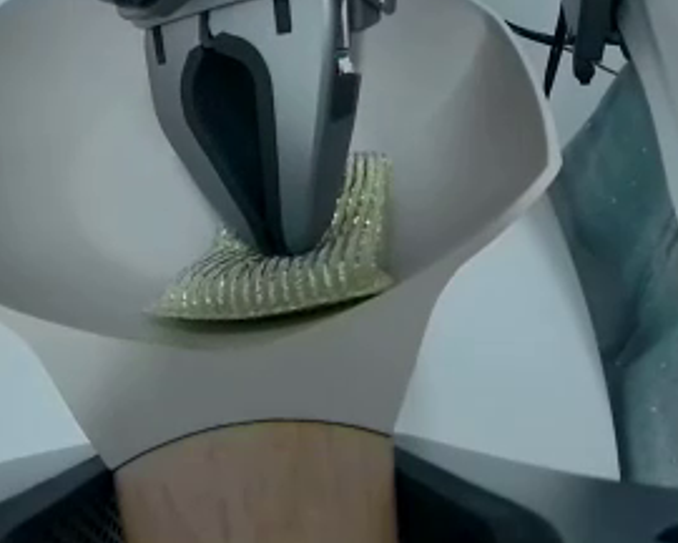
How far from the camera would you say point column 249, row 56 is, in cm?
Approximately 12.4 cm
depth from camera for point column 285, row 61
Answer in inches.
Approximately 4.7 in
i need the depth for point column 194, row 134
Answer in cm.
Approximately 15.2 cm
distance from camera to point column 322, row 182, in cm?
Approximately 14.6 cm
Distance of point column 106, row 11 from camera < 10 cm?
Nope
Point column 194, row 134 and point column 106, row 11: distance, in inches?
Approximately 5.8 in
